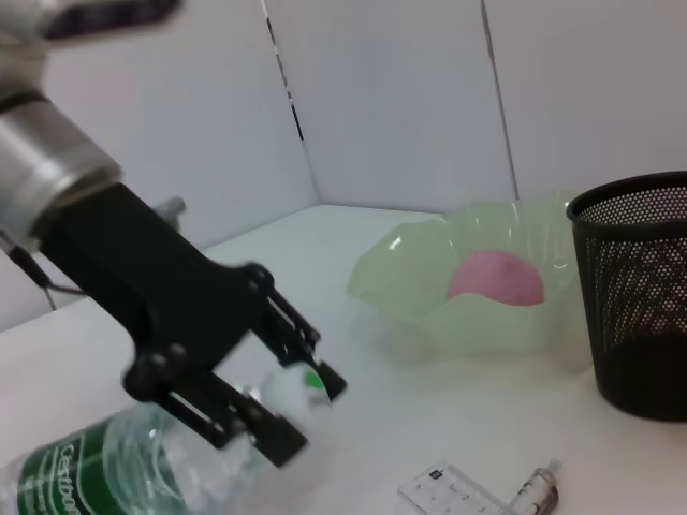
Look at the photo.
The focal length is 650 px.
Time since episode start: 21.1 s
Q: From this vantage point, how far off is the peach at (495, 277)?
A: 44.1 cm
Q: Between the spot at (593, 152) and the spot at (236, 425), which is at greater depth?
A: The spot at (593, 152)
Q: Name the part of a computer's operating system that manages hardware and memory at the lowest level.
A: The kernel
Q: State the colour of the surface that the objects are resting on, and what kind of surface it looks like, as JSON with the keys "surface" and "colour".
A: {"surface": "tabletop", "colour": "white"}
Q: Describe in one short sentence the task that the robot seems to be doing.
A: The robot gripper seems to be reaching for a clear bottle that is lying on its side.
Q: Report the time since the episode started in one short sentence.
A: The time since the episode started is 21.1 s.
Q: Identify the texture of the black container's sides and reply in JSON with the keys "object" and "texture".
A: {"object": "black container", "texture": "fine mesh"}
